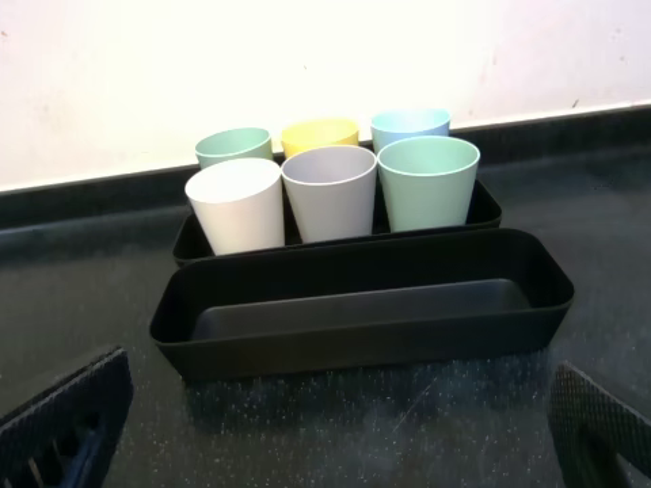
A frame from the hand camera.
I'd like the distance from the camera to the faintly glossy black plastic tray near 365,355. Measure in mm.
Answer: 280 millimetres
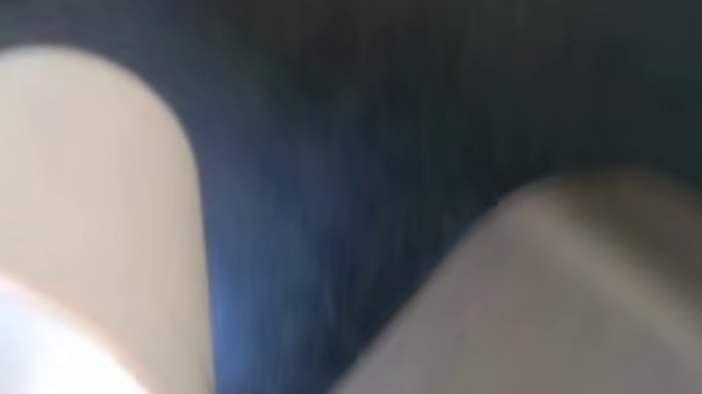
I'd like the distance from the camera to pixel 397,71. Measure in mm.
Answer: 311 millimetres
